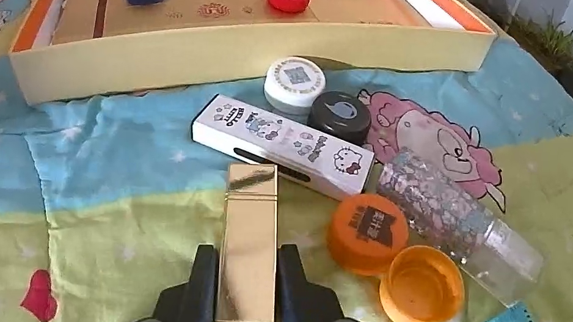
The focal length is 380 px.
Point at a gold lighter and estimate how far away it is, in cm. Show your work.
Pixel: (248, 240)
Edges: (221, 244), (277, 246)
Size in the image = √((277 - 221)² + (246 - 244)²) = 56 px
Physical size ≈ 1.8 cm
Distance from the camera = focal length · physical size / size in the image = 380 · 1.8 / 56 = 12.2 cm
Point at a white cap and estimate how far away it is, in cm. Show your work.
Pixel: (294, 84)
Edges: (267, 71), (316, 98)
Size in the image = √((316 - 267)² + (98 - 71)²) = 56 px
Physical size ≈ 2.8 cm
Distance from the camera = focal length · physical size / size in the image = 380 · 2.8 / 56 = 19.0 cm
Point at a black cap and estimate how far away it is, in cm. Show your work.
Pixel: (339, 118)
Edges: (313, 104), (370, 125)
Size in the image = √((370 - 313)² + (125 - 104)²) = 61 px
Physical size ≈ 2.8 cm
Distance from the camera = focal length · physical size / size in the image = 380 · 2.8 / 61 = 17.4 cm
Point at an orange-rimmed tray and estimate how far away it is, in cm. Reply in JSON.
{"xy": [242, 66], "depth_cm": 19.1}
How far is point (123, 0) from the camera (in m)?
0.246
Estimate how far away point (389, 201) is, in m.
0.137
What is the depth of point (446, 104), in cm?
20.2
